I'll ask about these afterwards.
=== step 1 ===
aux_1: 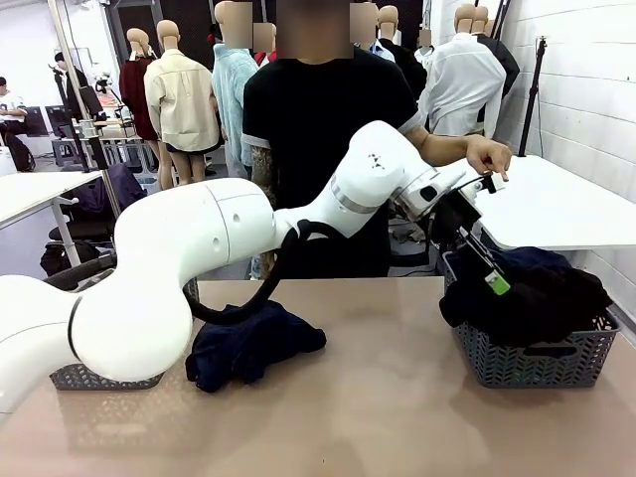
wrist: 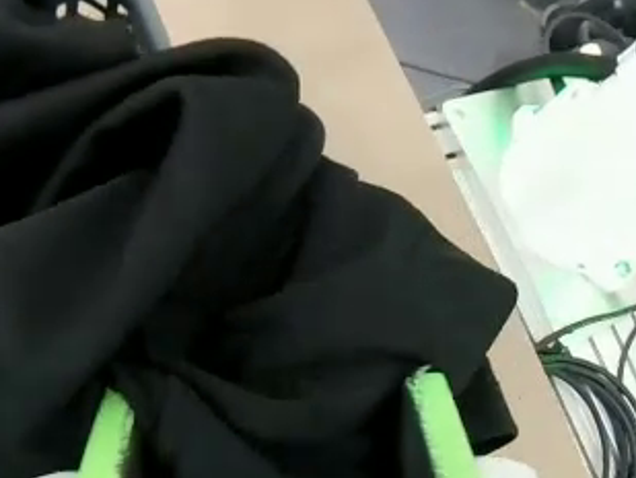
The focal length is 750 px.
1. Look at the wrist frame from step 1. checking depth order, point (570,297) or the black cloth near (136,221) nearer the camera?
black cloth near (136,221)
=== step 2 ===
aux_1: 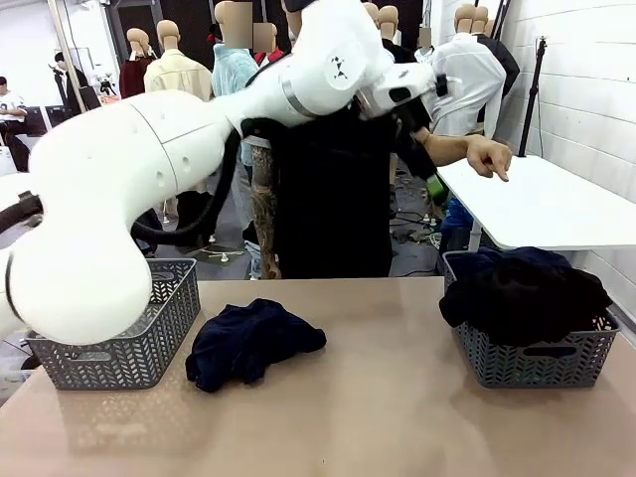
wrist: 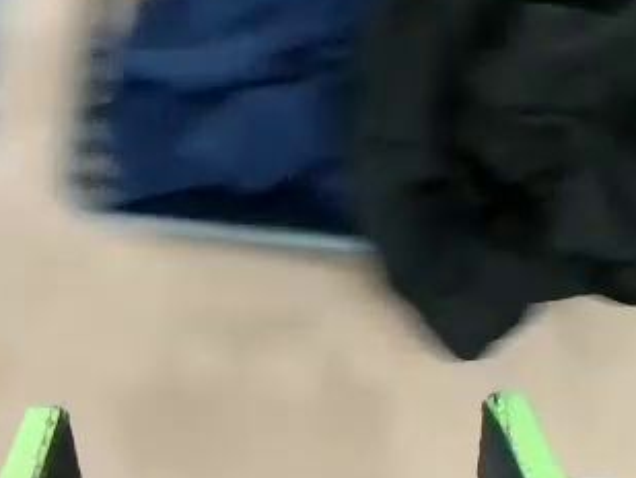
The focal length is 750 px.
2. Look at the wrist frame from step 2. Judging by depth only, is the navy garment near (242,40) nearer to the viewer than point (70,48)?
Yes.
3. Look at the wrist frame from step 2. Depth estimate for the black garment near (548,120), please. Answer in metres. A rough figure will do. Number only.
0.29
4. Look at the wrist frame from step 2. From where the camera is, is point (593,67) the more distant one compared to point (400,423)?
No.
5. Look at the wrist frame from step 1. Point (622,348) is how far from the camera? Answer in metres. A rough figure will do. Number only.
0.62
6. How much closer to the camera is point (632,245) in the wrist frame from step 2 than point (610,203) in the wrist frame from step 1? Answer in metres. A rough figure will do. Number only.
0.26
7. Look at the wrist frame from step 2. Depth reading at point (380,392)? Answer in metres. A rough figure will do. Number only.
0.48
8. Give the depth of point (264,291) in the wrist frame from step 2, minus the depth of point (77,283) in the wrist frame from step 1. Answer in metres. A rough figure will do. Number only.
0.35
